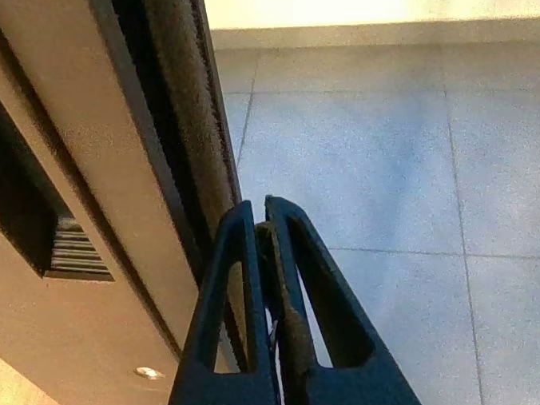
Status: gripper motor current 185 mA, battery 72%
Query: What's the z-distance of the spot at (468, 327) from the camera?
Result: 1.12 meters.
Query: Of the spot at (321, 174) and the spot at (430, 305), which one is farther from the camera?
Result: The spot at (321, 174).
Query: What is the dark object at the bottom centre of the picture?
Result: A robot gripper
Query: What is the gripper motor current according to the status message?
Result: The gripper motor current is 185 mA.
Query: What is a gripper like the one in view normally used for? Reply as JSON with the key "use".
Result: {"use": "grasping and holding objects"}
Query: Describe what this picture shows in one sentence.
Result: A dark two-fingered gripper points at the edge of a brown panel with a recessed slot, with a pale tiled floor beyond it.
